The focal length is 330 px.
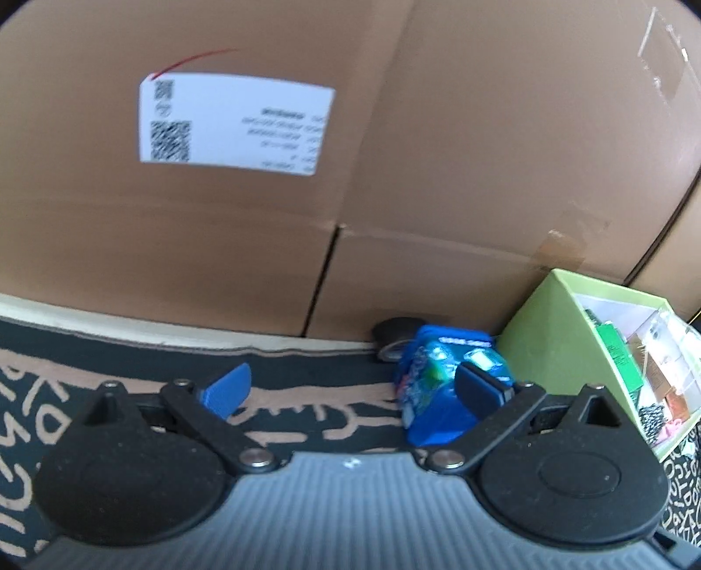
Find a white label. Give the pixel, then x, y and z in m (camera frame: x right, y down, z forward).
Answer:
(235, 125), at (-0.047, -0.063, 0.114)

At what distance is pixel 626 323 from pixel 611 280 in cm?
8.6

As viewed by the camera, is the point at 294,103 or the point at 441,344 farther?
the point at 441,344

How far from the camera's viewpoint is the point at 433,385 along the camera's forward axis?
0.542 feet

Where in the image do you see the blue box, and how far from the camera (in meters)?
(432,395), 0.164 meters

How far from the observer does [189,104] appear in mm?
102

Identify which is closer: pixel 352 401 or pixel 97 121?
pixel 97 121

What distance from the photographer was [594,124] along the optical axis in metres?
0.13

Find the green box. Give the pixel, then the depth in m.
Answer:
[557, 338], 0.196 m

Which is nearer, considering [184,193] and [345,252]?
[184,193]

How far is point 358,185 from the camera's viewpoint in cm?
14.5

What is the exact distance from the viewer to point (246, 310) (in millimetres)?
190

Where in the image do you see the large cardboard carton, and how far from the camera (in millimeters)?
[351, 176], 141 millimeters

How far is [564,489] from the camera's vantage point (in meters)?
0.04

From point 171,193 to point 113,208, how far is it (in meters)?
0.03

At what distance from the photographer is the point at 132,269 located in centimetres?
15.1

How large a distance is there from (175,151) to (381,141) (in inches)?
3.50

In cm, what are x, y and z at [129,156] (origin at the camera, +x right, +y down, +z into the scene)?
(-9.6, -5.5, 10.9)

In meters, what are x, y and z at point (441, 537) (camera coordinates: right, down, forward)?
(0.015, 0.042, 0.041)

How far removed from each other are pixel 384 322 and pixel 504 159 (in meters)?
0.13

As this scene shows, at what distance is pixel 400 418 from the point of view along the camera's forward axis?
18.8 centimetres
